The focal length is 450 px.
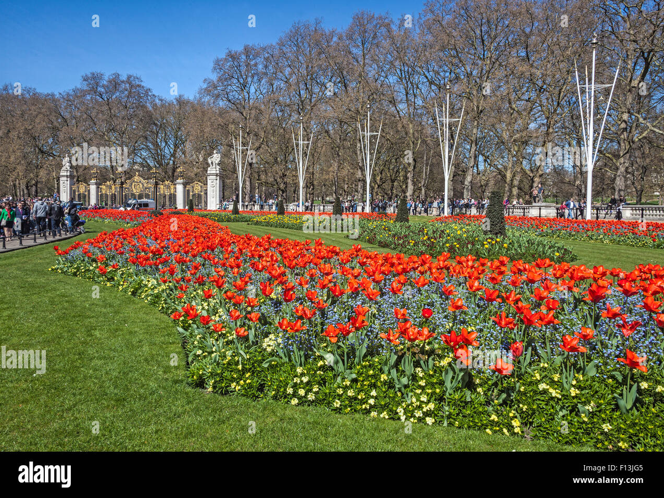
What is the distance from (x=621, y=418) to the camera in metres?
3.11

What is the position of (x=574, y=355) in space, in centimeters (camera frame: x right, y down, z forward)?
(198, 86, 365)

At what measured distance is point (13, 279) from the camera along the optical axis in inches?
348

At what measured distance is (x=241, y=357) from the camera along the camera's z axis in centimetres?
417

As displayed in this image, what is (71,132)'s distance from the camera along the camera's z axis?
44366 mm

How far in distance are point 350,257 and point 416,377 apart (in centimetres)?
267

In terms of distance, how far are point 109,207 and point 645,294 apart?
43957 mm

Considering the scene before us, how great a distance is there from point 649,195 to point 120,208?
6344 cm

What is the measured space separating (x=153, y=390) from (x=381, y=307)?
2.41 metres

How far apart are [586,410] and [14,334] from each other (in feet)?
20.6

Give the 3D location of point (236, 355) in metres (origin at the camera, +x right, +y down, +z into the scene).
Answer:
(-0.90, 1.00, 4.23)

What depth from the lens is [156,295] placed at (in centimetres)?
721

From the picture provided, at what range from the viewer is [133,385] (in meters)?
4.21

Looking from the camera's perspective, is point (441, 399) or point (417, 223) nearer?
point (441, 399)

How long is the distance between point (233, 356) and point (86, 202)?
154 ft

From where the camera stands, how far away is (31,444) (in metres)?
3.24

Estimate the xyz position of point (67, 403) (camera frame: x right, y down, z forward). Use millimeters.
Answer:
(-2282, 1332, 3853)

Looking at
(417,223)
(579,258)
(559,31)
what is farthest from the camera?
(559,31)

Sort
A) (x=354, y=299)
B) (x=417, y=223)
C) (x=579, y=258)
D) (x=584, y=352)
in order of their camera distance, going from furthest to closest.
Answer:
(x=417, y=223) > (x=579, y=258) > (x=354, y=299) > (x=584, y=352)

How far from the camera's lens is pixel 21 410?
3729 millimetres

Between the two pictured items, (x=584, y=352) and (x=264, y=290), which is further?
(x=264, y=290)

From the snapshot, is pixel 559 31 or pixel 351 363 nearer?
pixel 351 363

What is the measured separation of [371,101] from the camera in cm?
3610
